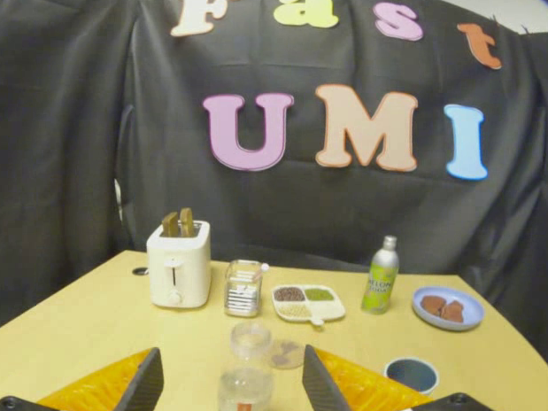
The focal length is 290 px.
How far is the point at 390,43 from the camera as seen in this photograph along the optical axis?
2.806ft

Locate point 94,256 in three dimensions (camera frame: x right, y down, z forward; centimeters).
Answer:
(-59.1, 17.9, 81.1)

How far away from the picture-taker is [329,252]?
952mm

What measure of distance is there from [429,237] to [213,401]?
88.7 cm

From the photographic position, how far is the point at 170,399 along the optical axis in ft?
0.974

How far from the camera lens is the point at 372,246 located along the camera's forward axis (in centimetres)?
93.3

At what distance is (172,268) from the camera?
0.524 m

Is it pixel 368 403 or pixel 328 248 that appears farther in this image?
pixel 328 248

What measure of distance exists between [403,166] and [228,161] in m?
0.581

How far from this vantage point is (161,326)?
1.578ft

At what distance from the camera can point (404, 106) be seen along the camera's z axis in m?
0.875

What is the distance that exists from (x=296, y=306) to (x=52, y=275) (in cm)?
69.3

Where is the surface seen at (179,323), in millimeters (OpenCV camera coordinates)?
(-182, 263, 499)

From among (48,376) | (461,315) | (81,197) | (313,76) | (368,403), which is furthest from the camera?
(313,76)

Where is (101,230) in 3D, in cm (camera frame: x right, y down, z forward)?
(-57.7, 8.4, 84.8)

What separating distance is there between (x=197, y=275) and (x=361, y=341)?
35.6 cm

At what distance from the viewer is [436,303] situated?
58.5 centimetres

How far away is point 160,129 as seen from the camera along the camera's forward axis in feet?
3.142

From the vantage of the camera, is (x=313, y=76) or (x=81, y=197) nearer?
(x=81, y=197)

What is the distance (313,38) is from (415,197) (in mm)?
730

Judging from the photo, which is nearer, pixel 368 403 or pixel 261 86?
pixel 368 403

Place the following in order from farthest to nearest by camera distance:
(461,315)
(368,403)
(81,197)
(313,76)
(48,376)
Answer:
(313,76) > (81,197) > (461,315) > (48,376) > (368,403)

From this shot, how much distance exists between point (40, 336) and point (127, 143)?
81.8 cm
